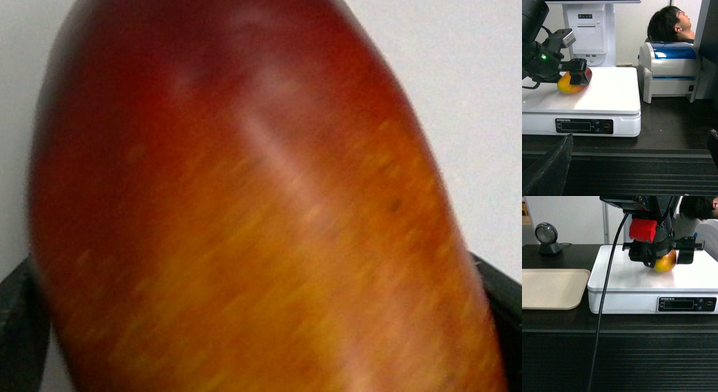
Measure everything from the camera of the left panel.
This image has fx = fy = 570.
For pointing straight at the mango at [248, 231], is the needed shift up or down in the camera frame?
up
